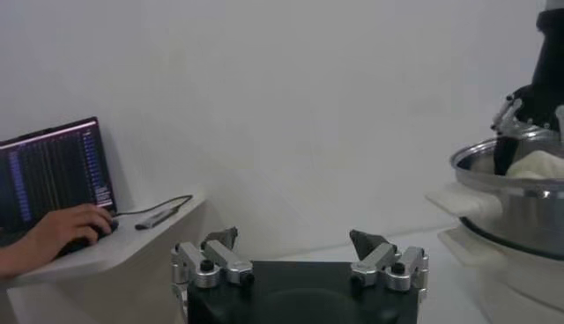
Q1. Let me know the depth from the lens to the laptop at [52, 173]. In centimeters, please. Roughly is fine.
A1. I'd say 75 centimeters.

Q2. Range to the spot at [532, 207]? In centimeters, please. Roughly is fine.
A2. The camera is 26 centimeters from the spot at [532, 207].

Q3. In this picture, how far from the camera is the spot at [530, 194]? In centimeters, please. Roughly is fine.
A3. 26 centimeters, roughly.

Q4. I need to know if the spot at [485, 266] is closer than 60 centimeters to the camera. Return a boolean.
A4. true

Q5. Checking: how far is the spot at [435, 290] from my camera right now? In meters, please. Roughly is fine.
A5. Somewhere near 0.47 meters.

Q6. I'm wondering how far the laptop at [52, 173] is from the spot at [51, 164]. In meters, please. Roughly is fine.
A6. About 0.02 meters apart.

